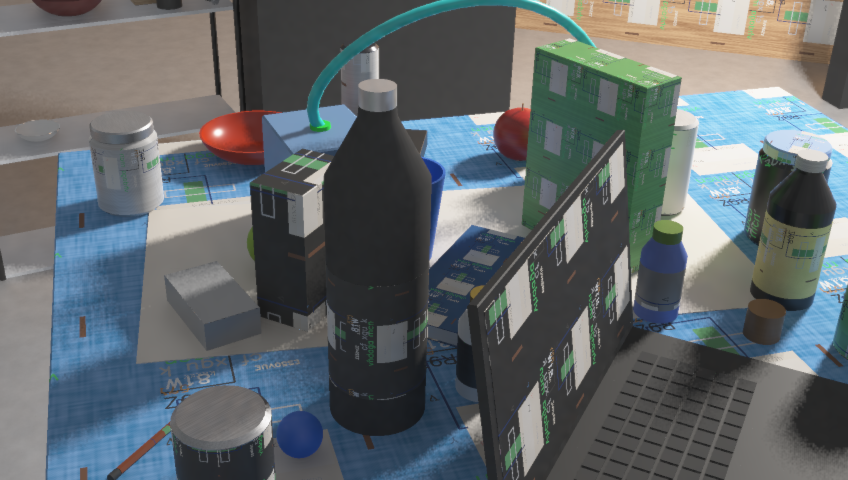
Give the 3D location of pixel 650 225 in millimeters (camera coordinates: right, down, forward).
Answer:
(254, -16, 1148)

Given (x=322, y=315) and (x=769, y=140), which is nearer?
(x=322, y=315)

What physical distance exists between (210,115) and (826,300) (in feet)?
6.122

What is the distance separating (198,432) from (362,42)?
55.8 centimetres

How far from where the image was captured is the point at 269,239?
1.014 metres

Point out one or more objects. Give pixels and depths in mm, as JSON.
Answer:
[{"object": "jar", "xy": [126, 163], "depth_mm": 1215}, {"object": "bottle", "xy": [377, 269], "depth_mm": 824}]

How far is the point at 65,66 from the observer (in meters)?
3.851

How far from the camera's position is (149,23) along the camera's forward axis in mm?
4338

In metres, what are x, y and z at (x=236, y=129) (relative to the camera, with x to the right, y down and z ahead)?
(-0.267, -0.157, 1.461)

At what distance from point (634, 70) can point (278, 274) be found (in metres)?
0.432

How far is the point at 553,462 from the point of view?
2.817 ft

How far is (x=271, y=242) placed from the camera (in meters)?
1.014

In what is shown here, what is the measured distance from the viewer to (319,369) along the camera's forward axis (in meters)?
0.992

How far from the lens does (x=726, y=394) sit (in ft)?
3.117

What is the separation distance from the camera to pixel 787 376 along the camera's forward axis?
0.978 m

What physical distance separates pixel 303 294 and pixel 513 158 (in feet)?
1.596

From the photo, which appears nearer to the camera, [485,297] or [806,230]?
[485,297]

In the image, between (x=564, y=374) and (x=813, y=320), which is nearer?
(x=564, y=374)
